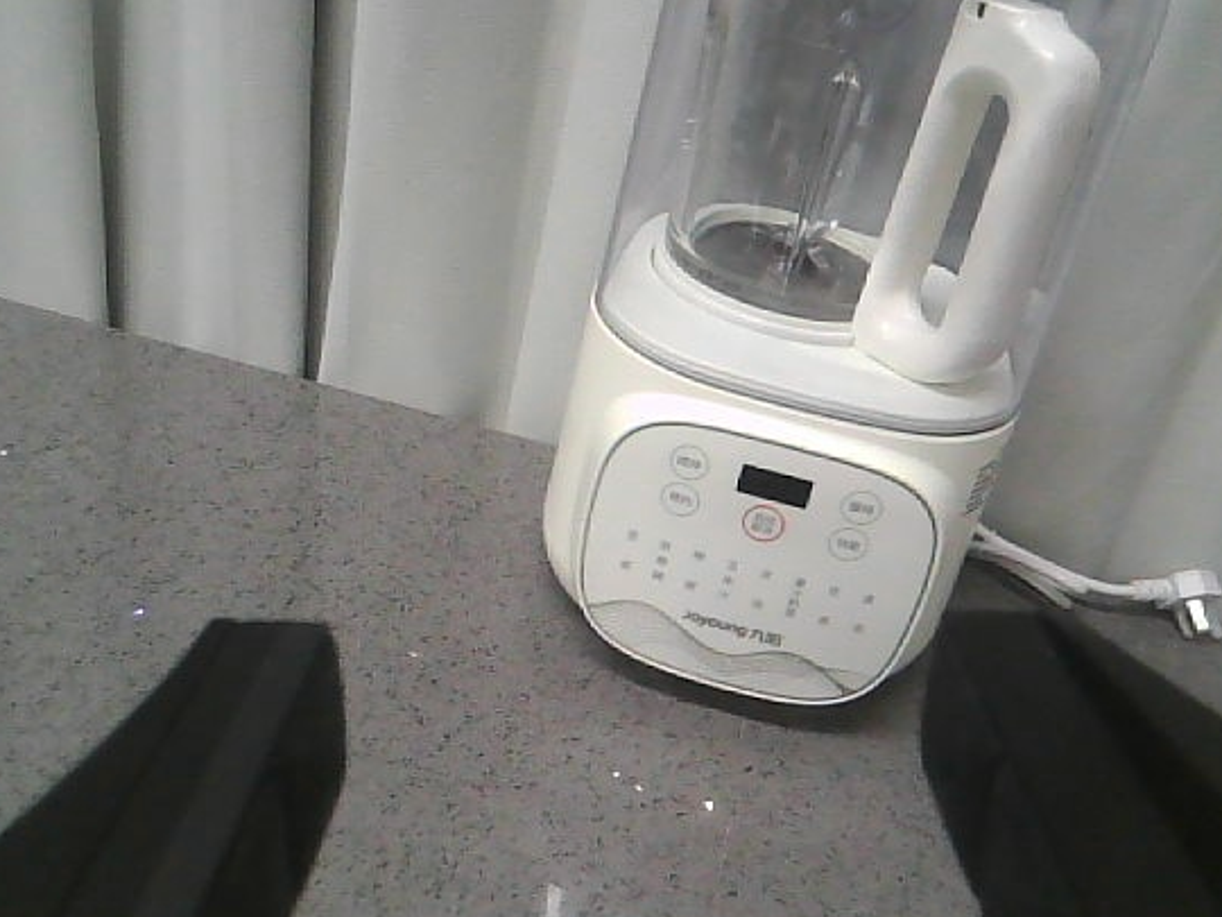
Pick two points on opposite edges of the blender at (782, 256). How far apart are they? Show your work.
True span ~ 20.3 cm
Endpoints: (615, 217), (1045, 319)
Apparent span = sqrt((1045 - 615)**2 + (319 - 217)**2) = 442 px
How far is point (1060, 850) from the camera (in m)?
0.08
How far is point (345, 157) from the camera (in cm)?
63.7
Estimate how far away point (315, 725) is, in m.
0.10
